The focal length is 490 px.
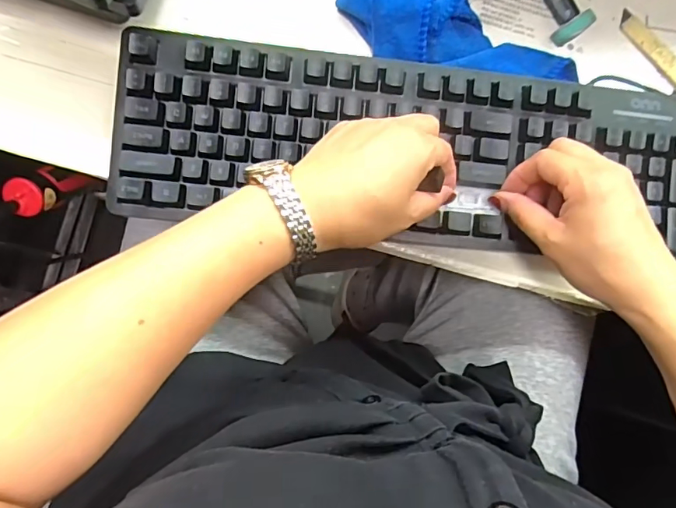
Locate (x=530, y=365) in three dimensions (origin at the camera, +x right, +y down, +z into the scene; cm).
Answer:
(17.5, 10.2, 43.0)

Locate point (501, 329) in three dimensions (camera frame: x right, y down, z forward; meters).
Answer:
(0.153, 0.071, 0.444)

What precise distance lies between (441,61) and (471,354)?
0.261 meters

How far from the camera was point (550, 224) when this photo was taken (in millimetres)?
317

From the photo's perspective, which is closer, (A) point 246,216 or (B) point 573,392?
(A) point 246,216

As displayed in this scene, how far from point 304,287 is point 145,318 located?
815 millimetres

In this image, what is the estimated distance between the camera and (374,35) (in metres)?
0.380

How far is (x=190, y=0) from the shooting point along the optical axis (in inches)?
15.67

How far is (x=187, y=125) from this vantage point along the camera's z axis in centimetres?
35.6

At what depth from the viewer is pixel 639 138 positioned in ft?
1.153

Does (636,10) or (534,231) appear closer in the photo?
(534,231)

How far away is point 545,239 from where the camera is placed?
1.037 ft

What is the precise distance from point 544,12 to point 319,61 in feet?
0.697

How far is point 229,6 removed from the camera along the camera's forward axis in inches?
15.51

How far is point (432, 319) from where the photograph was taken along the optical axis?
49.3cm

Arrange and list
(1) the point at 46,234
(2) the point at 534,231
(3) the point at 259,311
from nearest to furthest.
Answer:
(2) the point at 534,231, (3) the point at 259,311, (1) the point at 46,234

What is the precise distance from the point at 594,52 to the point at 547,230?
0.667ft

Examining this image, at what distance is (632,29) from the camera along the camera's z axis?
411 millimetres

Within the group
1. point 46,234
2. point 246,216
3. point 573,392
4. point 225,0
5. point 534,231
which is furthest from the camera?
point 46,234

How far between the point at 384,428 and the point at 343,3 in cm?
32.4

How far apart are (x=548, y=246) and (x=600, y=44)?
22.2cm

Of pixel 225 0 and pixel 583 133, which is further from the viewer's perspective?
pixel 225 0

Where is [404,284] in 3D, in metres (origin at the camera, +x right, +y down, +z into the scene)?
(0.091, 0.042, 0.651)
